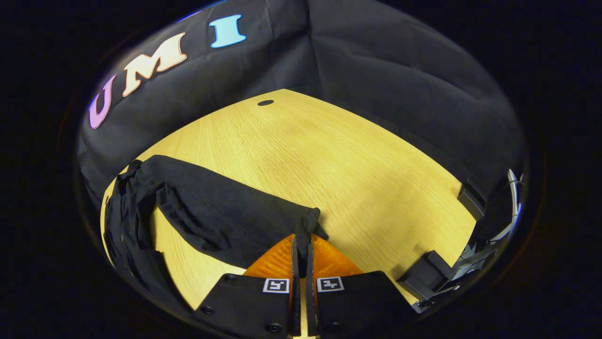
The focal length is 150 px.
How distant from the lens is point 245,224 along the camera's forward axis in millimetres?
159

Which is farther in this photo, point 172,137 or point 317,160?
point 172,137

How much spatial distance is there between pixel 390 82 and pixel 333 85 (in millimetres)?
339

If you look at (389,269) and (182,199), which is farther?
(182,199)

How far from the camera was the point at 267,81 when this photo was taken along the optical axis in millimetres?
593

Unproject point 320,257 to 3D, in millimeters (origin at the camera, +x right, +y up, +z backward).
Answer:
(16, -59, -98)

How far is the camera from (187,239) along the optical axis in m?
0.14

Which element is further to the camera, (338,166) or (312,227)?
(338,166)

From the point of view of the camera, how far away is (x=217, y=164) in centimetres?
24.1

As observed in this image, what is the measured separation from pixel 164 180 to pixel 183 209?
11.6cm

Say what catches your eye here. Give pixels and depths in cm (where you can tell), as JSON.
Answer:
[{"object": "dark block", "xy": [428, 278]}, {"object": "table", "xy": [329, 160], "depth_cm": 22.0}]

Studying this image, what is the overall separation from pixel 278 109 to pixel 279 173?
0.26 meters

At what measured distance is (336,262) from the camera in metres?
0.09

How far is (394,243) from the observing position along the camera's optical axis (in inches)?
5.14

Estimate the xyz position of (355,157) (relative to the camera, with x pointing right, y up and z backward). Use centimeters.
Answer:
(8.7, 4.7, -21.9)

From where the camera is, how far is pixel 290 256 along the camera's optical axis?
0.328ft

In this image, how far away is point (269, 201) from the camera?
17.6 centimetres

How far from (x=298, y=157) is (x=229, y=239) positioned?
16.0cm
